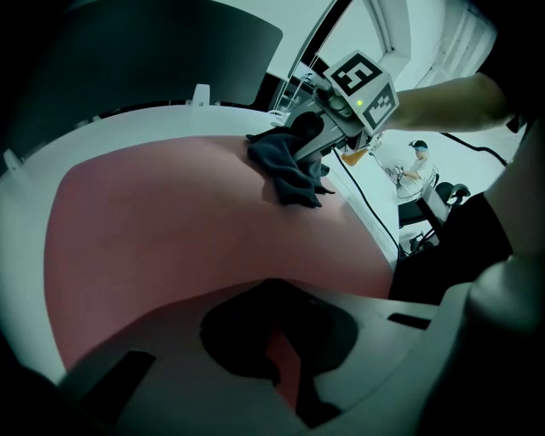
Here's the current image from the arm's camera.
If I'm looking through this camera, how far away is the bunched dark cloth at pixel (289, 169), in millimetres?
163mm

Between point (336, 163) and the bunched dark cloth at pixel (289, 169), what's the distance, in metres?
0.28m

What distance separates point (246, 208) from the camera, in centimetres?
13cm

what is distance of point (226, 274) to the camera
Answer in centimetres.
9cm

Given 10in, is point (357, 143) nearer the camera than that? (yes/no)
Yes

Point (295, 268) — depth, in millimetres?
117mm

